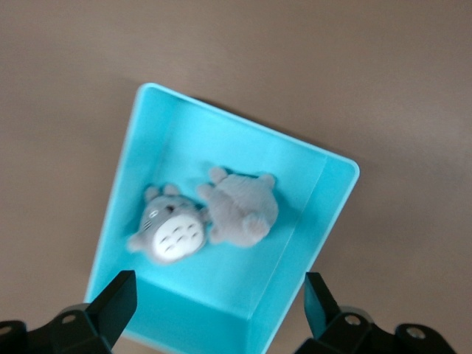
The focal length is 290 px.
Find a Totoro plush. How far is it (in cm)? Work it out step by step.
Position in the image: (167, 232)
Opposite edges: (159, 262), (182, 196)
Span in the image = √((182 − 159)² + (262 − 196)²) = 70 px
Physical span ≈ 9.4 cm
Distance = focal length × physical span ÷ span in the image = 290 × 9.4 ÷ 70 = 38.9 cm
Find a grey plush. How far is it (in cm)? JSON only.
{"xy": [240, 211], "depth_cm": 35.0}
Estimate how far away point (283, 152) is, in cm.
39.4
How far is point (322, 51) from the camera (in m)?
0.356
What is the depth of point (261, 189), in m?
0.368
